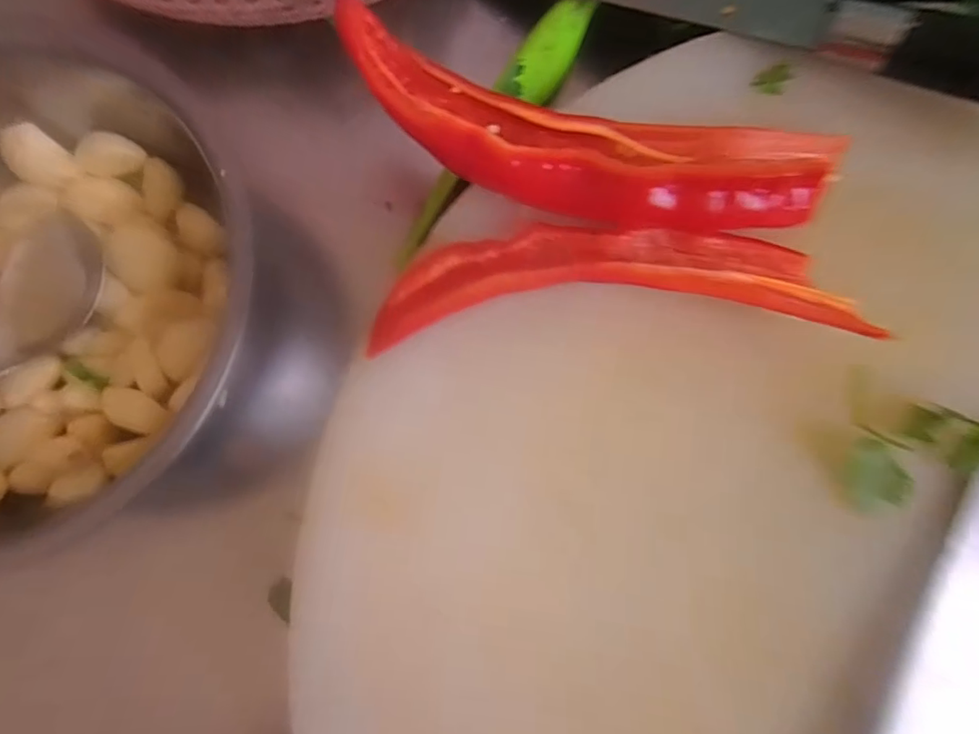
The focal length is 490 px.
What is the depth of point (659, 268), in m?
0.160
